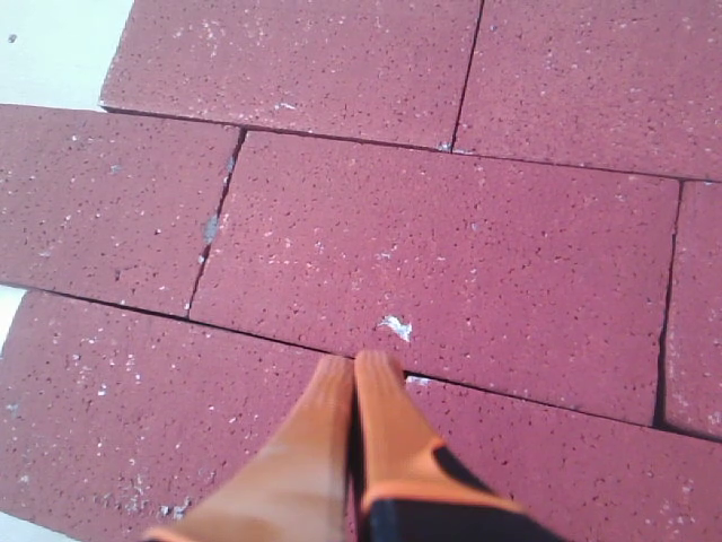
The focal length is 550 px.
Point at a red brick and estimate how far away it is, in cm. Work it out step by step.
Pixel: (525, 271)
Endpoints: (215, 243), (663, 302)
Size in the image = √((663 − 215)² + (302 − 243)²) = 452 px
Actual size ≈ 23.3 cm
Distance = focal length × actual size / size in the image = 550 × 23.3 / 452 = 28.4 cm
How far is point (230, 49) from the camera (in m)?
0.358
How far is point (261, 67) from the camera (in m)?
0.348
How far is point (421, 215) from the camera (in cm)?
29.7
